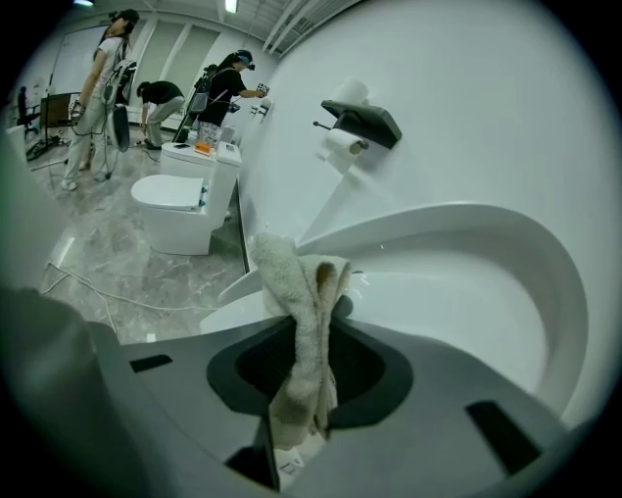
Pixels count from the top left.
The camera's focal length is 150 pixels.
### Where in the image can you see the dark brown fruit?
not in this picture

